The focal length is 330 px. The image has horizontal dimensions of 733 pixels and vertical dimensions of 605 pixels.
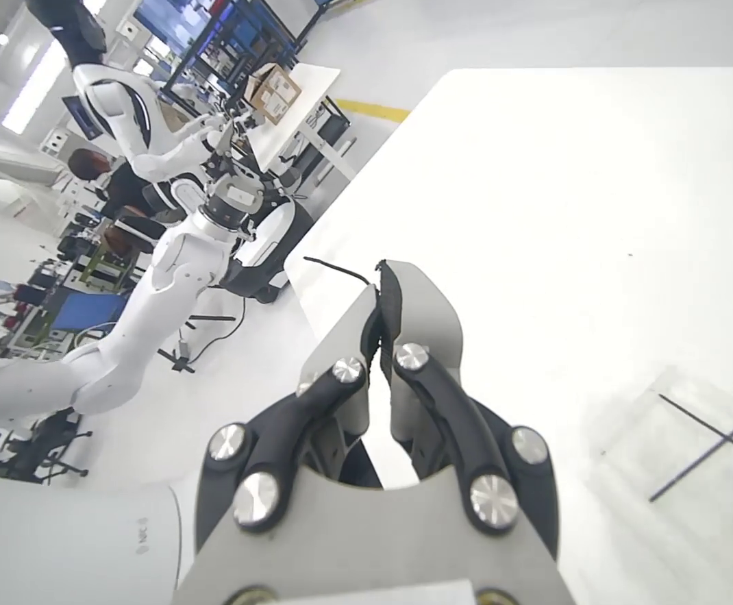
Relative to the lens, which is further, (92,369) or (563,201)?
(92,369)

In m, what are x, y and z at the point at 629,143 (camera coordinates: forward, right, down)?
(0.324, 0.303, -0.182)

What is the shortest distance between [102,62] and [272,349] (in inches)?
61.07

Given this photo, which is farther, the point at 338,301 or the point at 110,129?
the point at 110,129

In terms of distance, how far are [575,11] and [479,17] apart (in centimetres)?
68.1

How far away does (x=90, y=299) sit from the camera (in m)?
2.349

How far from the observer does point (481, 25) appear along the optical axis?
1.710 m

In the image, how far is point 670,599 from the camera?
19.6 cm

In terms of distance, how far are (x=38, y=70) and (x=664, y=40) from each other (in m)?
6.092

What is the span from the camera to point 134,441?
2.906 meters

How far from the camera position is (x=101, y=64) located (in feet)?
4.367

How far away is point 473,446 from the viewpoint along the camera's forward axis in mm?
65

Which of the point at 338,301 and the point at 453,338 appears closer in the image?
the point at 453,338

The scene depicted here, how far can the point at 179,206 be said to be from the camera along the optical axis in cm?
166.5

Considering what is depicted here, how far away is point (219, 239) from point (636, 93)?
0.617 metres

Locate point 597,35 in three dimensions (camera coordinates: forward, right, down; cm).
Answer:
(114.7, 95.7, -109.9)

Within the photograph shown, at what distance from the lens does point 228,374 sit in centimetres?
222.9
